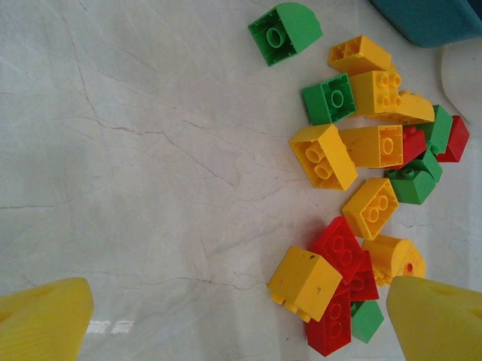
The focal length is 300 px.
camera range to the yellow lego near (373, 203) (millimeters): 258
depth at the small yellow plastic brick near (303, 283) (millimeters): 203
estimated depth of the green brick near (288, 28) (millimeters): 183
